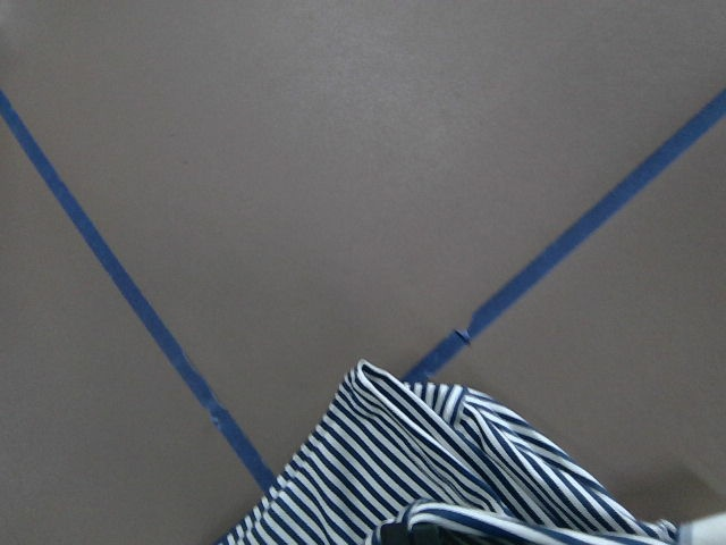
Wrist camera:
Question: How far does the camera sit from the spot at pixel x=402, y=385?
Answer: The depth is 26.0 centimeters.

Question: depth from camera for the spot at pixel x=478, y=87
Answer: Approximately 29.1 centimeters.

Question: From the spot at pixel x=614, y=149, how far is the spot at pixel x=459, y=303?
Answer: It's about 11.2 centimeters.

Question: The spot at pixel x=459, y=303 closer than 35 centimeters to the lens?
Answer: Yes.

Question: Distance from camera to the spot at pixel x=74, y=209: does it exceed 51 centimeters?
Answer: No.

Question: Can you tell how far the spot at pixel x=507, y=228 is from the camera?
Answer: The depth is 27.4 centimeters.

